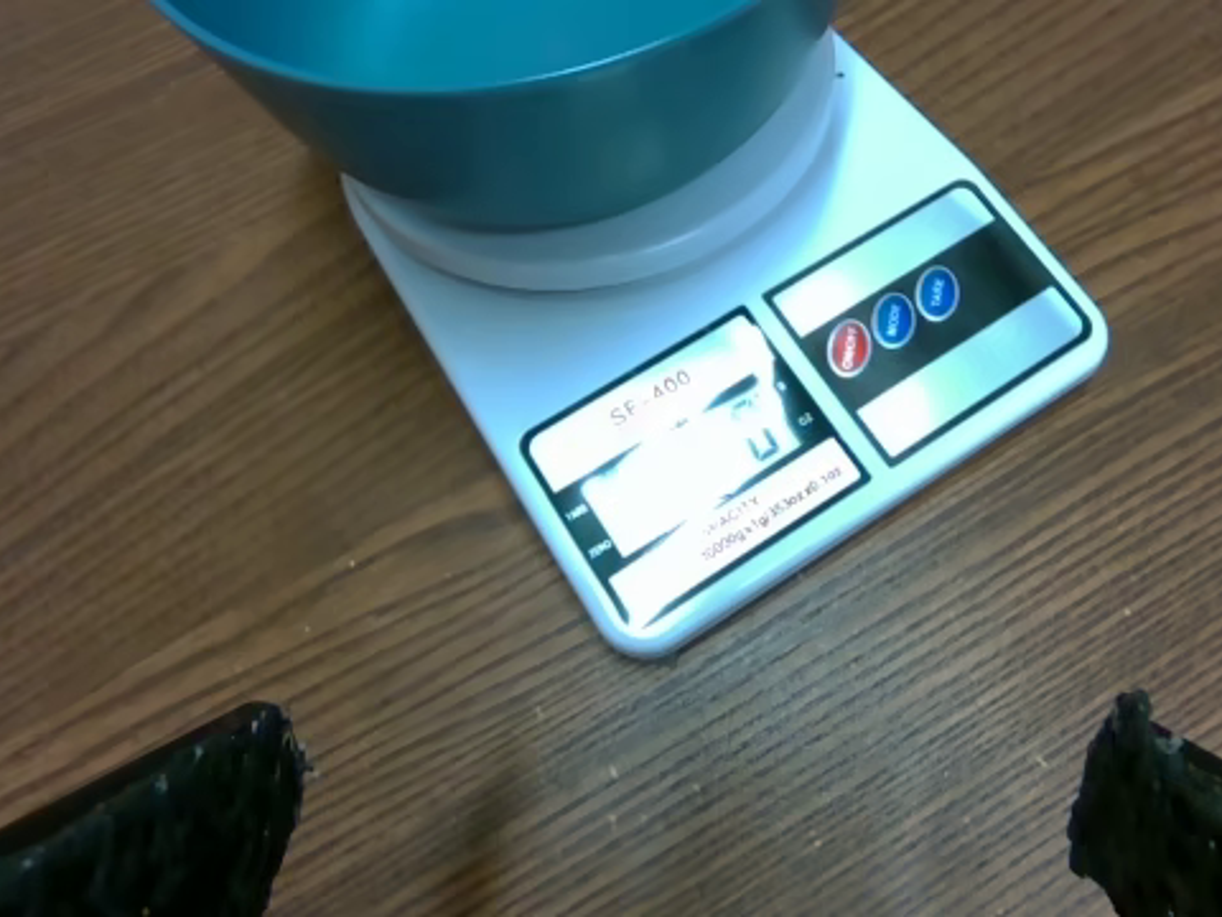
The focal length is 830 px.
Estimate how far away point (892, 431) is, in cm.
20.4
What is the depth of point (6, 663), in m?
0.211
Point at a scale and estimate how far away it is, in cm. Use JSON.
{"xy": [742, 355], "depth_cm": 20.9}
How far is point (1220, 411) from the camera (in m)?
0.218
